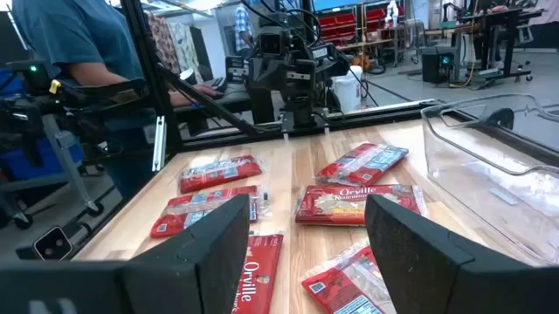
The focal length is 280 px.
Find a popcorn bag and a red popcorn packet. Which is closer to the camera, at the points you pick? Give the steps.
Popcorn bag: pixel (224, 171), depth ≈ 53.8 cm
Red popcorn packet: pixel (362, 166), depth ≈ 46.9 cm
Comparison: 46.9 < 53.8
Closer to the camera: red popcorn packet
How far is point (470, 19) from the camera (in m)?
3.484
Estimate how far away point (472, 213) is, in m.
0.336
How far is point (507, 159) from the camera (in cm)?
43.6
